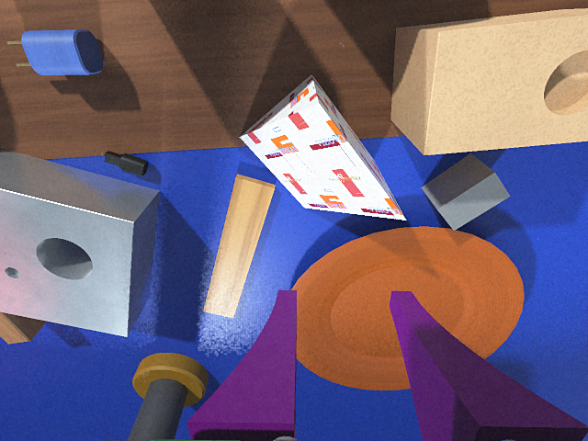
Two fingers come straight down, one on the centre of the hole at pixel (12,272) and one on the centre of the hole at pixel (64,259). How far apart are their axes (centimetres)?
5.0

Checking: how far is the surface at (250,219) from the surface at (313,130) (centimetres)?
13.1

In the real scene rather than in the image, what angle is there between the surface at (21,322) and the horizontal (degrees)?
89

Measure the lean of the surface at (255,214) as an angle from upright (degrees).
90

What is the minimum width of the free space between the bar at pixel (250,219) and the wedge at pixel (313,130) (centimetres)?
0.6

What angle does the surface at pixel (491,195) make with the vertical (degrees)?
90

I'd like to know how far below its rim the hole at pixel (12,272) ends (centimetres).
0.5

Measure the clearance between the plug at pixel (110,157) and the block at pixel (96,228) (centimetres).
1.4

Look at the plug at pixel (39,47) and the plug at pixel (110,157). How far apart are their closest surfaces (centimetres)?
5.7

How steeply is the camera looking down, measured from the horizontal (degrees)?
58

